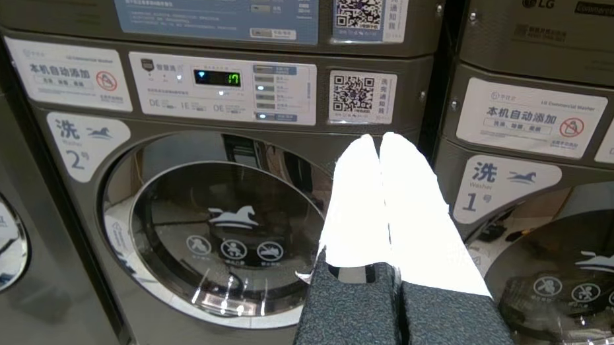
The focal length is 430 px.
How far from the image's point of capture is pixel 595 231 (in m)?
0.726

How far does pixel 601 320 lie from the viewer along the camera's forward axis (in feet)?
2.880

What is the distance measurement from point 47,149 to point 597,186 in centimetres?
100.0

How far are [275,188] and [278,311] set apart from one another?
0.346 meters

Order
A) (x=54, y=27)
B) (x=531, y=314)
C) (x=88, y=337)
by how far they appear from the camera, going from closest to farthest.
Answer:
(x=54, y=27) < (x=531, y=314) < (x=88, y=337)

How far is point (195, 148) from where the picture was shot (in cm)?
74.5

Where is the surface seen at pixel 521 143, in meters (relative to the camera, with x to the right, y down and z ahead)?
(0.325, -0.045, 0.623)

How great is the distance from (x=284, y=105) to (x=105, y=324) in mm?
861

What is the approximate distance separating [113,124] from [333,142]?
0.365m

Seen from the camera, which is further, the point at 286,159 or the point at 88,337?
the point at 88,337

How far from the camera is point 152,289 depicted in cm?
96.2

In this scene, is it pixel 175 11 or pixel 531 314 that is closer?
pixel 175 11

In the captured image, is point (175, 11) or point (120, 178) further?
point (120, 178)

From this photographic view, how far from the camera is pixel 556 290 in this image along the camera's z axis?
2.713 ft

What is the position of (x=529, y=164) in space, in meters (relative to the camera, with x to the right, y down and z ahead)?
(0.348, -0.013, 0.643)

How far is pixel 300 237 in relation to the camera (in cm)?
86.4

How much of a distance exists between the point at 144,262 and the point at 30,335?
0.547 metres

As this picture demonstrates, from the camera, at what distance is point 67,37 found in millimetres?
645

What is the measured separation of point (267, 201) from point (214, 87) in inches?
9.83

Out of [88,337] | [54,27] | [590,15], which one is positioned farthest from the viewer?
[88,337]

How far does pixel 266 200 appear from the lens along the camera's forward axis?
81.2 centimetres

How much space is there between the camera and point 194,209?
84.6 centimetres

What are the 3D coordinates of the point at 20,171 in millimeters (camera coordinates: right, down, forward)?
(-549, -3, 862)
